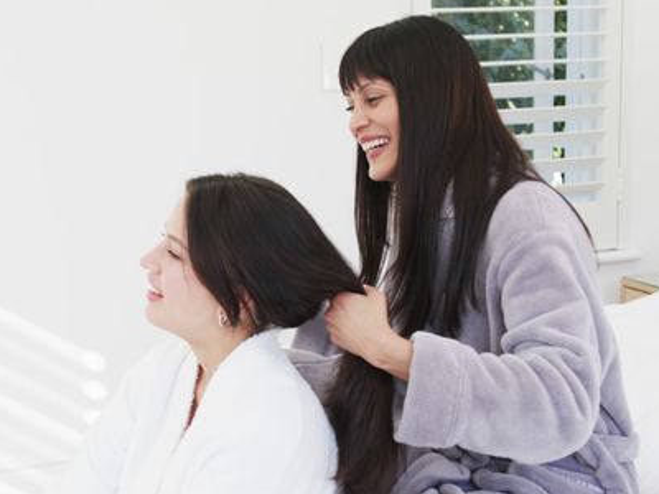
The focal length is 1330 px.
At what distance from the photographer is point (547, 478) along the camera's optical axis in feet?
5.34

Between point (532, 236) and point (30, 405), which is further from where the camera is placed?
point (30, 405)

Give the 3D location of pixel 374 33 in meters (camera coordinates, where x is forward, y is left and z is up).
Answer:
(1.71, -0.06, 0.27)

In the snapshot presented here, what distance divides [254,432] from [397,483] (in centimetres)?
24

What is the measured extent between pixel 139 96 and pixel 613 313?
1245mm

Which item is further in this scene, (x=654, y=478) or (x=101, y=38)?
(x=101, y=38)

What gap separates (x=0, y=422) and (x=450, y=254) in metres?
1.83

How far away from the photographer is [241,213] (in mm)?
1585

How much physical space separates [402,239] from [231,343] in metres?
0.25

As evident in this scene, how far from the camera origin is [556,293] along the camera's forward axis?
152 centimetres

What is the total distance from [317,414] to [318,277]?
169 millimetres

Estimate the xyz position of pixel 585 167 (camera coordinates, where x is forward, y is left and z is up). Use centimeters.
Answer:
(376, -72, 23)

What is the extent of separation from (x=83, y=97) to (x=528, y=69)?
4.19 ft

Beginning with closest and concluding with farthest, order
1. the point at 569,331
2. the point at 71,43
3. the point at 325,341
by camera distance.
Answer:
1. the point at 569,331
2. the point at 325,341
3. the point at 71,43

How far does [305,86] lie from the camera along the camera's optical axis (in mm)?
3334

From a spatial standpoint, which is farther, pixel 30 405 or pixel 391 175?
pixel 30 405

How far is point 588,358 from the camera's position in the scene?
150 cm

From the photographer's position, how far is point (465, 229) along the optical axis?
1.63 meters

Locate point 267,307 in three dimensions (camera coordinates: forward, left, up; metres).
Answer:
(1.61, 0.07, -0.07)

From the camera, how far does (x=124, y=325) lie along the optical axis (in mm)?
3249

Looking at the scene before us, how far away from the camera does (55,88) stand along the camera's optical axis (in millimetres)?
3078

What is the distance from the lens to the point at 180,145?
10.6ft

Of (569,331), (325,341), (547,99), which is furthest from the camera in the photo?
(547,99)
